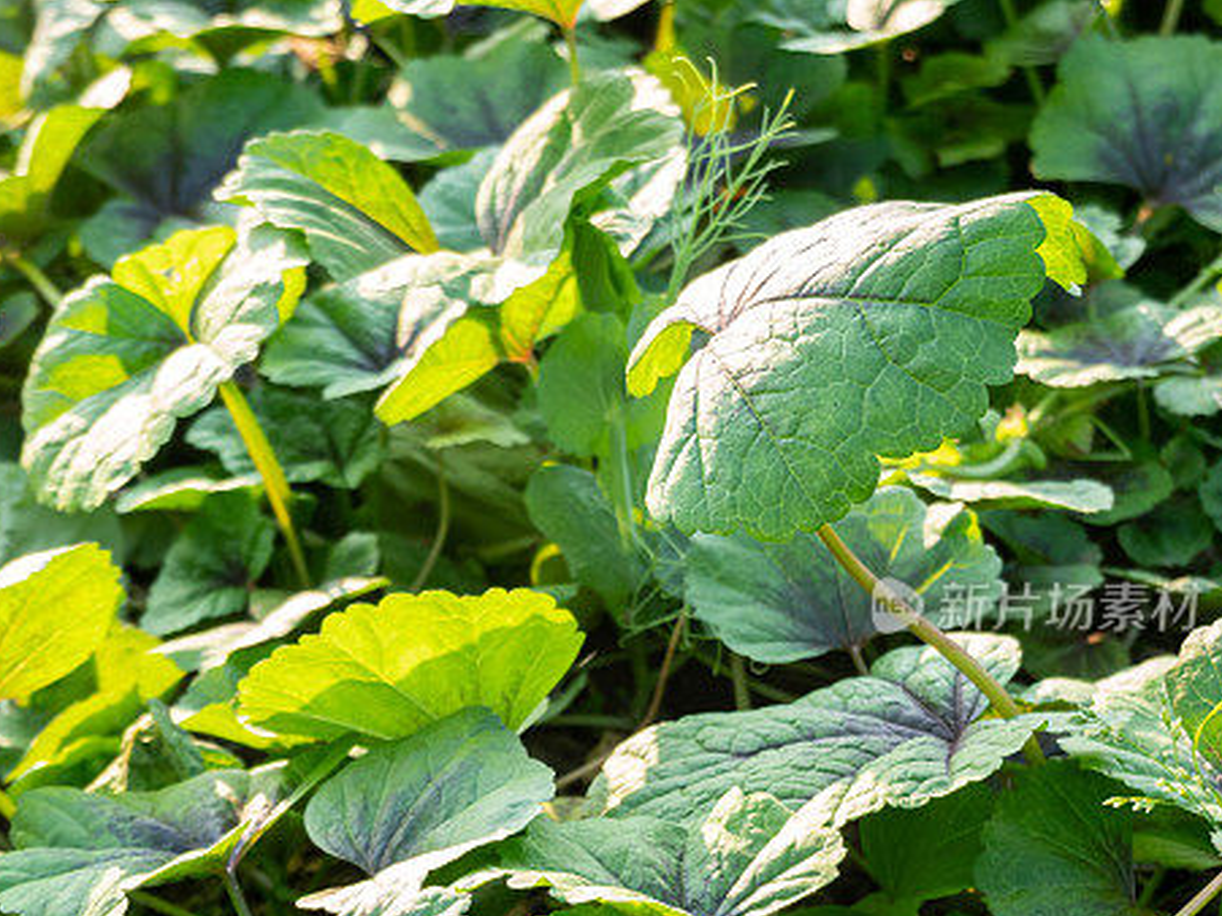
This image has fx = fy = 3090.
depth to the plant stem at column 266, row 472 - 38.5 inches
